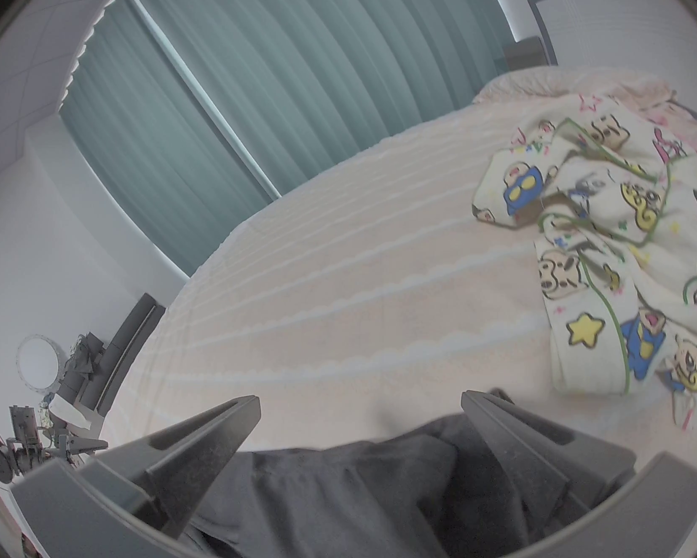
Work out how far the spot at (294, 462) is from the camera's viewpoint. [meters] 0.130 meters
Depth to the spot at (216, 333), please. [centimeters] 37.1 centimeters
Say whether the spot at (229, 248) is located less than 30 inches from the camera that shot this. no
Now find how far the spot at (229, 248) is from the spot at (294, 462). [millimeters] 982 millimeters
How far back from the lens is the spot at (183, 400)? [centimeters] 28.1 centimeters
